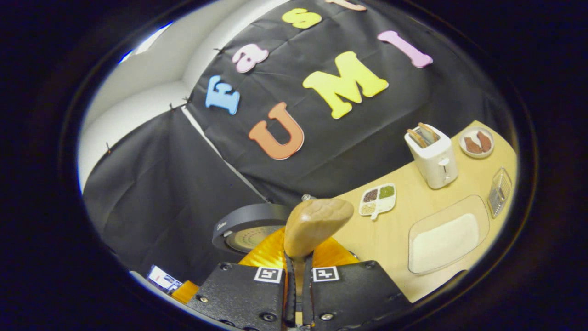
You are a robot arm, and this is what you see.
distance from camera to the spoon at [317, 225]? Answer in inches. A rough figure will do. 3 inches
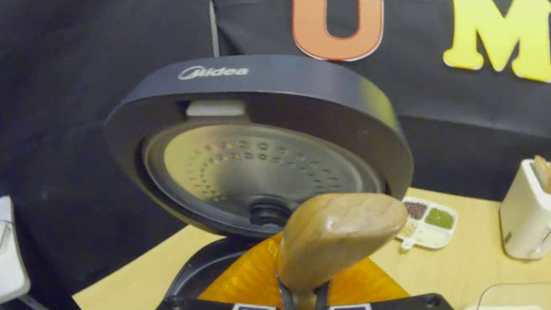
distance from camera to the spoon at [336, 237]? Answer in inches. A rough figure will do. 3 inches
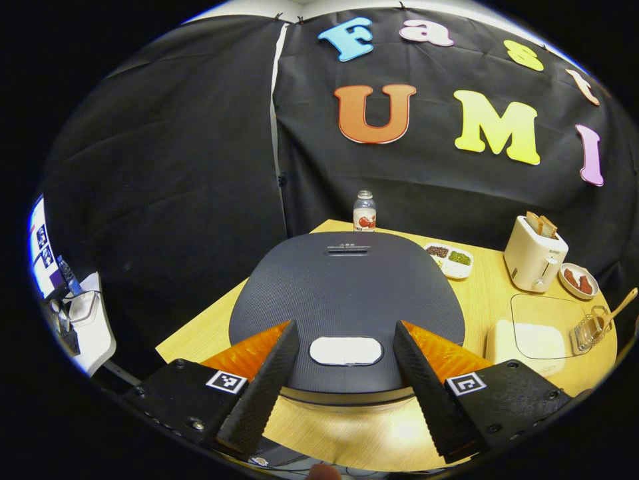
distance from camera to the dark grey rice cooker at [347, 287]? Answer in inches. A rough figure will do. 7 inches
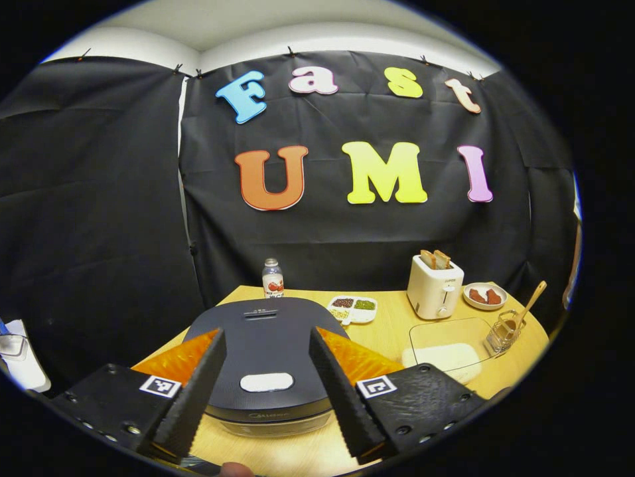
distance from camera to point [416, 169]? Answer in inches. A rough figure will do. 31 inches
